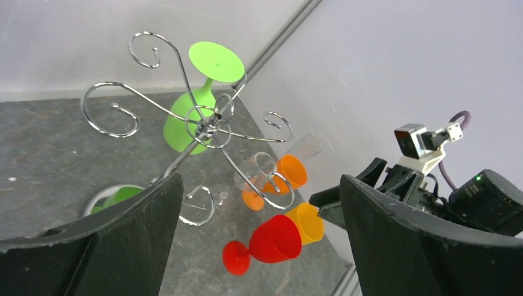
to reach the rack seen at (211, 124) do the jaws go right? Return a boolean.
False
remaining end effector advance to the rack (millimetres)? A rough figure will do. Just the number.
130
